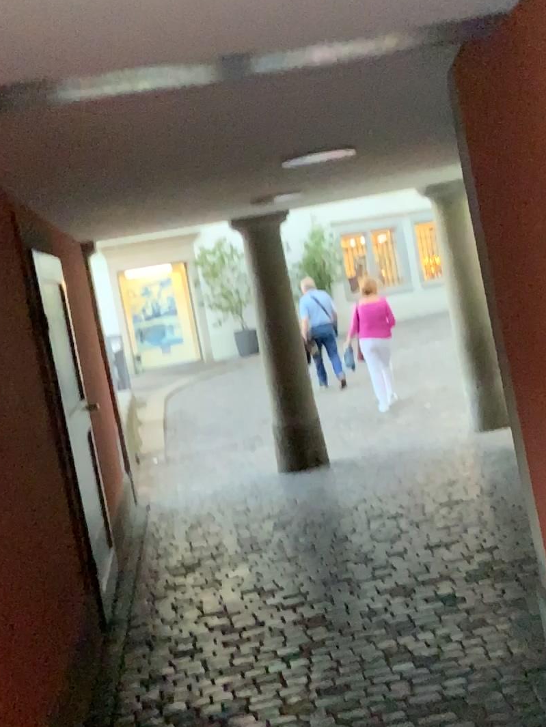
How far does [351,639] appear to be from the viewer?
170 inches

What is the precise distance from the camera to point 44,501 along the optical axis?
14.2 feet

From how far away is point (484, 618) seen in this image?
4263 mm

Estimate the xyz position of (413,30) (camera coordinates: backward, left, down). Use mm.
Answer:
(-2676, -347, -827)

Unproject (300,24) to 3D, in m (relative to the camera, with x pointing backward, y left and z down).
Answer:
(-2.41, -0.06, -0.75)

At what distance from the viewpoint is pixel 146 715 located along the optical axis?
12.7 feet

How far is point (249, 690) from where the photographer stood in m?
3.94

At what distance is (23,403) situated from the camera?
4.29 metres

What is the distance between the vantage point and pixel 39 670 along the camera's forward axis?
366 cm

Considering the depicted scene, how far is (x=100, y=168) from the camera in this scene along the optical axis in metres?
4.61

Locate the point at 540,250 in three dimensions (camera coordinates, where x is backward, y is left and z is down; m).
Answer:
(-2.62, -0.65, -0.27)

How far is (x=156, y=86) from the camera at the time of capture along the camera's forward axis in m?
3.08
